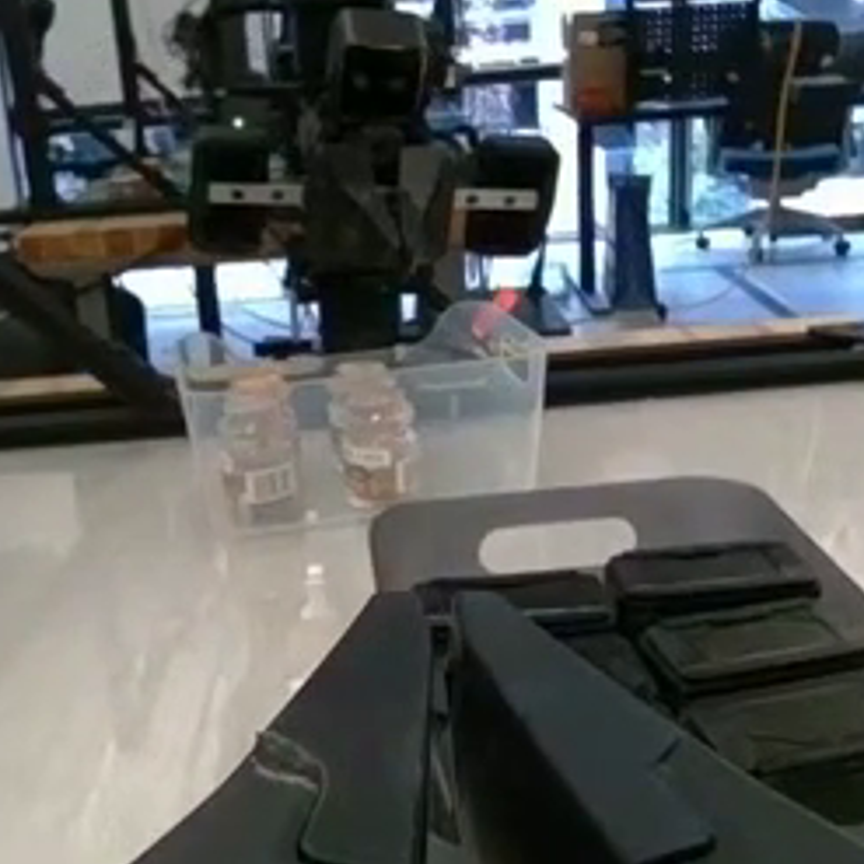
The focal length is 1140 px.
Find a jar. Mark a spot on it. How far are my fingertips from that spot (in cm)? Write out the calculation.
Where the fingertips would meet: pixel (457, 658), depth ≈ 10.9 cm
Jar: pixel (257, 414), depth ≈ 58.7 cm
Ahead = object depth − fingertip depth = 58.7 − 10.9 = 47.8 cm
Right of the fingertips ≈ -5.7 cm
Down from the fingertips ≈ -4.4 cm
Distance = √(ahead² + right² + down²) = √(47.8² + (-5.7)² + (-4.4)²) = 48.3 cm
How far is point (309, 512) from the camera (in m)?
0.609
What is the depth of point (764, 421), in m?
0.693
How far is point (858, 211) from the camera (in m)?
3.784
